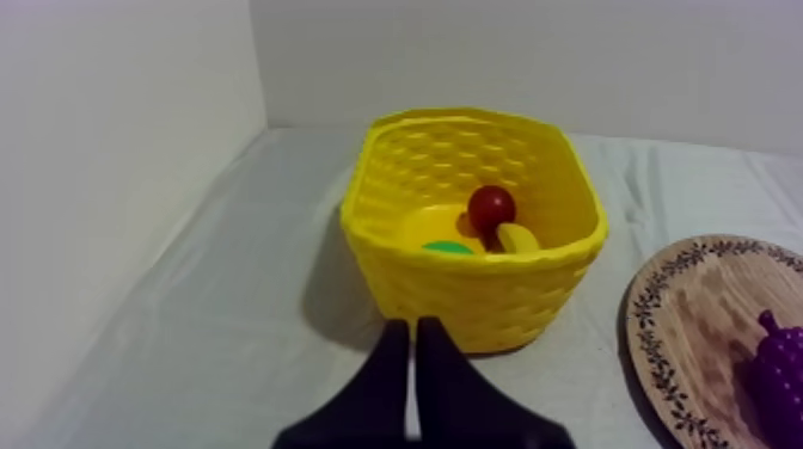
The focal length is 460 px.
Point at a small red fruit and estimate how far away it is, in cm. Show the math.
Location: (491, 204)
Edges: (474, 226), (507, 192)
Apparent size = √((507 − 474)² + (226 − 192)²) = 47 px
Actual size ≈ 4.9 cm
Distance = focal length × actual size ÷ apparent size = 460 × 4.9 ÷ 47 = 48.0 cm
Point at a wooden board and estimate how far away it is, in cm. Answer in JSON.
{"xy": [721, 278], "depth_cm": 39.5}
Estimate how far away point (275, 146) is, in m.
0.711
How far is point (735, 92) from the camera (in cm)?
58.9
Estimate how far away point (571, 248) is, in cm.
29.2
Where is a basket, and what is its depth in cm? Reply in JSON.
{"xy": [439, 152], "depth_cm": 49.6}
